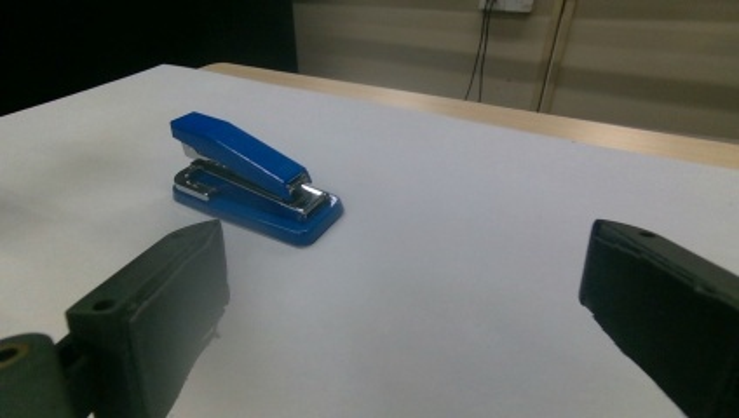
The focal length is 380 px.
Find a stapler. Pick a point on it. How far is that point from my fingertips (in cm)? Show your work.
Where the fingertips would meet: at (398, 230), depth ≈ 11.2 cm
Stapler: at (243, 183), depth ≈ 26.1 cm
Ahead = object depth − fingertip depth = 26.1 − 11.2 = 14.9 cm
Right of the fingertips ≈ -9.5 cm
Down from the fingertips ≈ -2.3 cm
Distance = √(ahead² + right² + down²) = √(14.9² + (-9.5)² + (-2.3)²) = 17.8 cm
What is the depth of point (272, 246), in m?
0.24
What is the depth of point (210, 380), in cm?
17.2
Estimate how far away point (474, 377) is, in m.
0.17
